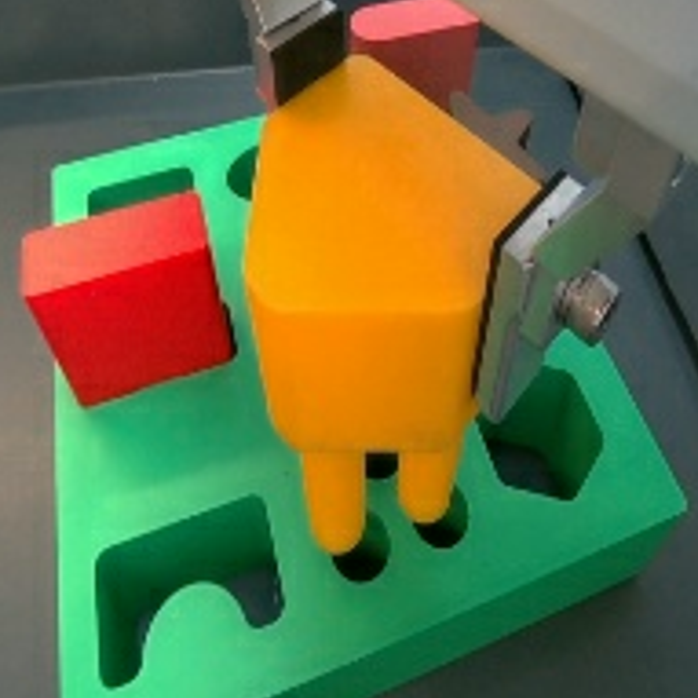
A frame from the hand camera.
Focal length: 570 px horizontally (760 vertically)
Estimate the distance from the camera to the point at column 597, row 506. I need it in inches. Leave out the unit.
8.3
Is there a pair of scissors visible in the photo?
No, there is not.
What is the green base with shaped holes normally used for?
Holding matching shaped pieces.
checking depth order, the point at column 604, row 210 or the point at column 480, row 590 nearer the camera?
point at column 604, row 210
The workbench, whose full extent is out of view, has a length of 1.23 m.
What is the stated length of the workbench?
The stated length of the workbench is 1.23 m.
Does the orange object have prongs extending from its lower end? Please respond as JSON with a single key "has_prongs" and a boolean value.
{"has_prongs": true}
